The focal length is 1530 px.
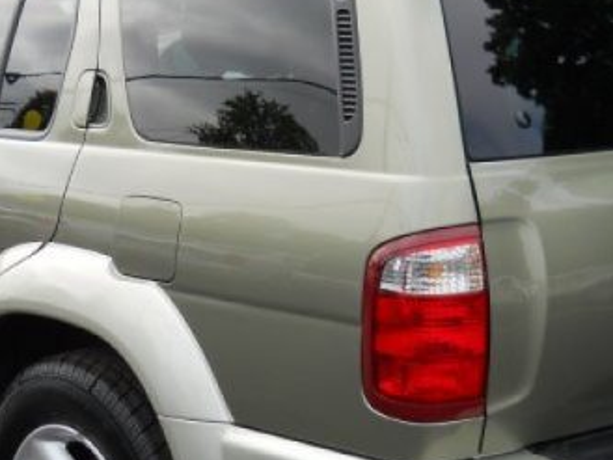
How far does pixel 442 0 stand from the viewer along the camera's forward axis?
2.93 m

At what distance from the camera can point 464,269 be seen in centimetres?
275

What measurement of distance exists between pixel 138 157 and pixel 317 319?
65 centimetres

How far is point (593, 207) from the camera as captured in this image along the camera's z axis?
2895 mm

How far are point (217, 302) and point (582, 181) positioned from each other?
743mm

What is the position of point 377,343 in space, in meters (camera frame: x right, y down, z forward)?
(0.13, 0.21, 2.77)

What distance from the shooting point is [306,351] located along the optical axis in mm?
2858

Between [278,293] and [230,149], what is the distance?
1.17 feet

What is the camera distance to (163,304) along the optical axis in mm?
3087

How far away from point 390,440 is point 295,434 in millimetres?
204

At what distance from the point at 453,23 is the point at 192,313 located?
0.77 metres

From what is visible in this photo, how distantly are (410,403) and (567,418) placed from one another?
1.09 ft

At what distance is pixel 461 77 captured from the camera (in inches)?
114

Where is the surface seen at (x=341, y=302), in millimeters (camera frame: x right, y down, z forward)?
(65, 133, 2806)

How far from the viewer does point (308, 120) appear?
2.98 meters

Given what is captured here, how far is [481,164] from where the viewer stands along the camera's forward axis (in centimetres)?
283

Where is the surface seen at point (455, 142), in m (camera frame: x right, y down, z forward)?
(0.27, -0.16, 2.82)

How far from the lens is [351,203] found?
112 inches
